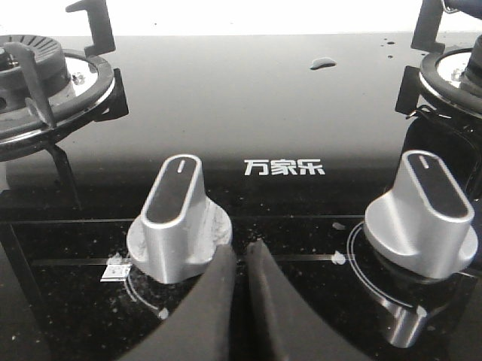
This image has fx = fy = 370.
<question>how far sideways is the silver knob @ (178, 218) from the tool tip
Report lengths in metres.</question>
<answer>0.021 metres left</answer>
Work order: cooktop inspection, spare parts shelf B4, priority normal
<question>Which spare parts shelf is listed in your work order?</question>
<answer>The work order lists spare parts shelf B4.</answer>
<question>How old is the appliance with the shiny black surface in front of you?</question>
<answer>I can't tell its age from a photo.</answer>
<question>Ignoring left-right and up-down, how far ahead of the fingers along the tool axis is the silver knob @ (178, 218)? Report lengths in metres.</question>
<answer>0.016 metres</answer>
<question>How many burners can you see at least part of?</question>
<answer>Two</answer>
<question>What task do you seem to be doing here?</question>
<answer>I seem to be reaching toward the controls of a gas stove, perhaps to turn a knob.</answer>
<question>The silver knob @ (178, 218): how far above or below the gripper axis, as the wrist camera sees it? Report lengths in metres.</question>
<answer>0.010 metres up</answer>
